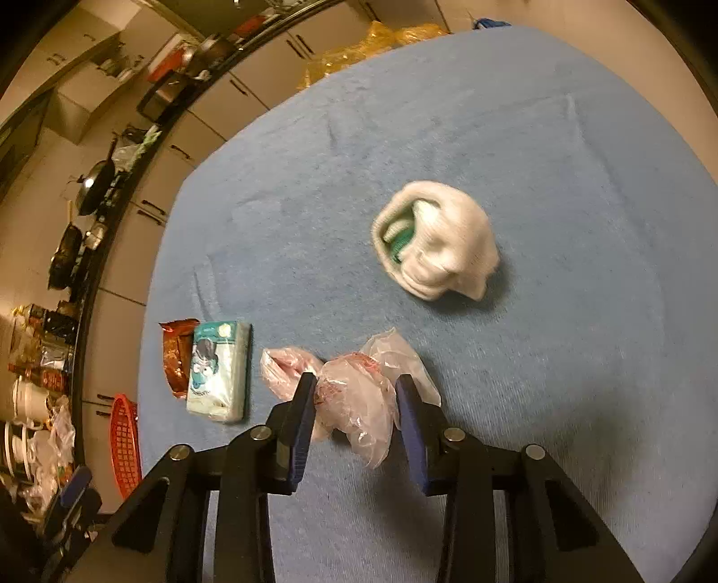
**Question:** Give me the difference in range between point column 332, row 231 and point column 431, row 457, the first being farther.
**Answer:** ~13.1 cm

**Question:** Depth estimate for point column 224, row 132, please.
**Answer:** ~127.0 cm

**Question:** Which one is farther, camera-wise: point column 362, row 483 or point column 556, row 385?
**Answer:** point column 362, row 483

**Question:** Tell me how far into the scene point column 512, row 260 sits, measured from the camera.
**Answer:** ~13.5 cm

